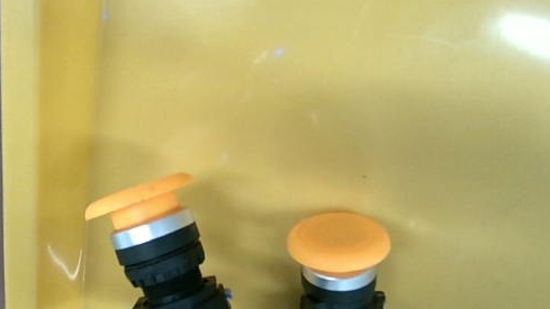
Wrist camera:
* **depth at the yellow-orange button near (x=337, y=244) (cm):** 17
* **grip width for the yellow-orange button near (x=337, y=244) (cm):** 4
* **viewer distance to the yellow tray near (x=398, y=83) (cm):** 17
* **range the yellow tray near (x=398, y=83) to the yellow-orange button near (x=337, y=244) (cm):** 7
